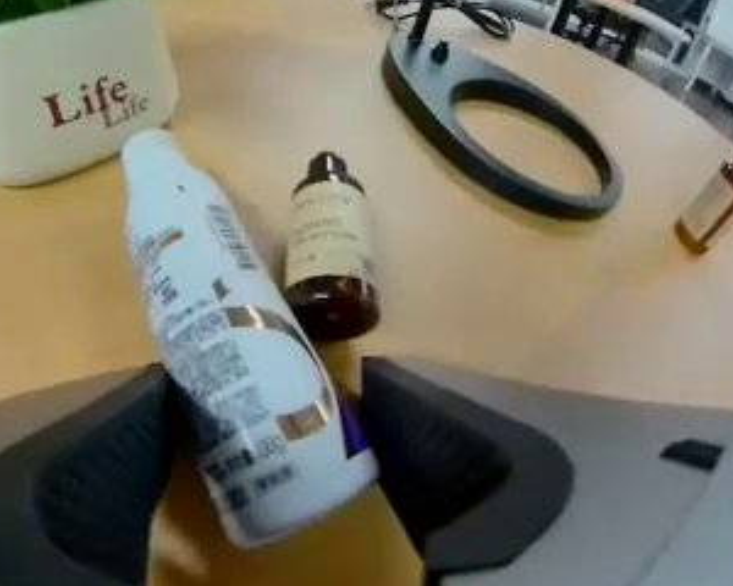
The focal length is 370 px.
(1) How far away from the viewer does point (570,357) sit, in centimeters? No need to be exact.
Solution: around 16 centimeters
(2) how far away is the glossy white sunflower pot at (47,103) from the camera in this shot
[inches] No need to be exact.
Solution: around 4 inches
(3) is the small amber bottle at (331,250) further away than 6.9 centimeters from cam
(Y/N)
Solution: Y
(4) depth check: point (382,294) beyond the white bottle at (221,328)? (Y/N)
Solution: Y
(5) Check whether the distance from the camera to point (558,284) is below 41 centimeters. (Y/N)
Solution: Y
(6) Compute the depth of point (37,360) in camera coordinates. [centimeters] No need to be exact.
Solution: around 10 centimeters
